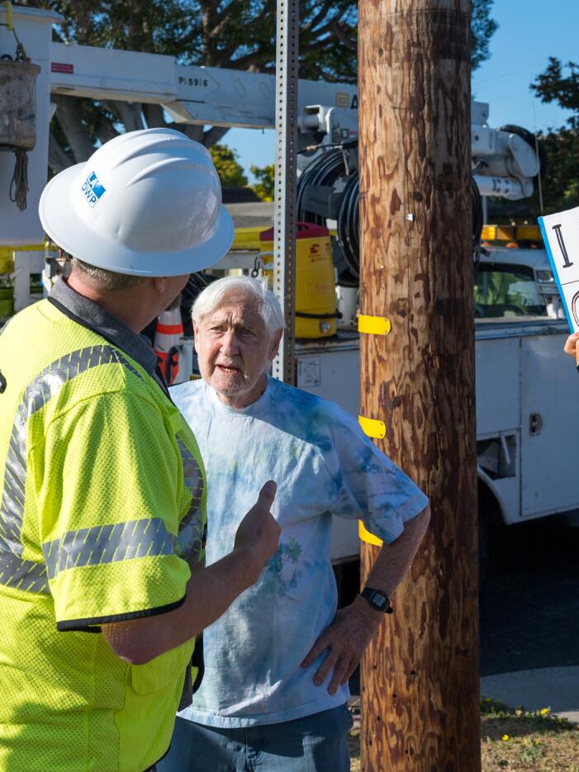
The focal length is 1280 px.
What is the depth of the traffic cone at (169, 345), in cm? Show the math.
Edges: (166, 310), (170, 386)
Actual span: about 35.7 cm
Span in the image = sqrt((170 - 166)^2 + (386 - 310)^2) = 76 px
Depth = focal length * actual span / span in the image = 1280 * 35.7 / 76 = 601.3 cm
